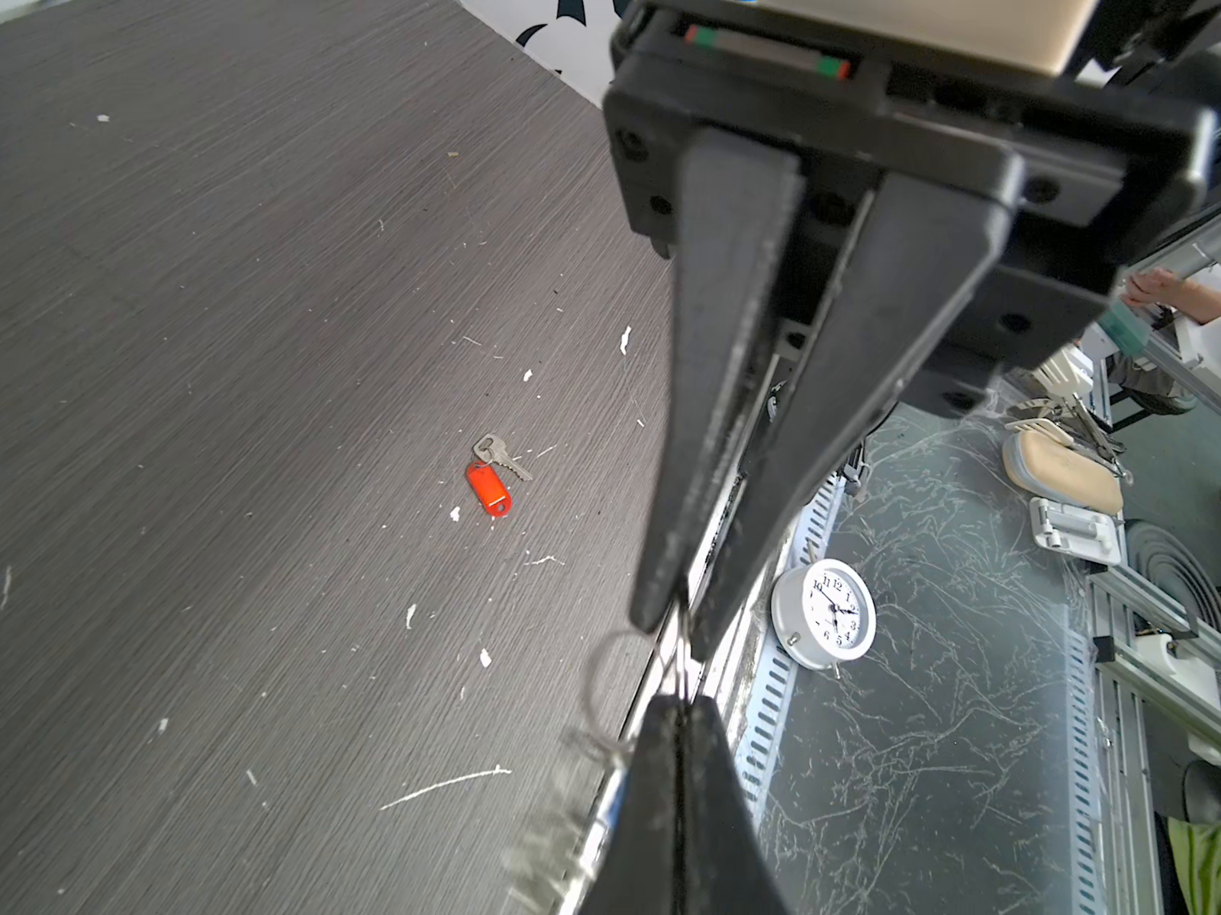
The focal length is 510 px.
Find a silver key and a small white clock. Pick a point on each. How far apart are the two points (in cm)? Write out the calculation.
Silver key: at (488, 449), depth ≈ 43.6 cm
Small white clock: at (823, 614), depth ≈ 44.8 cm
Offset in the image plane ≈ 32.0 cm
Depth offset = 44.8 - 43.6 = 1.2 cm
Straight-line distance = √(offset in the image plane² + depth offset²) = √(32.0² + 1.2²) = 32.0 cm
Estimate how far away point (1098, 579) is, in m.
0.66
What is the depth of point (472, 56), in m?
0.61
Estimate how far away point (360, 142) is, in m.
0.51
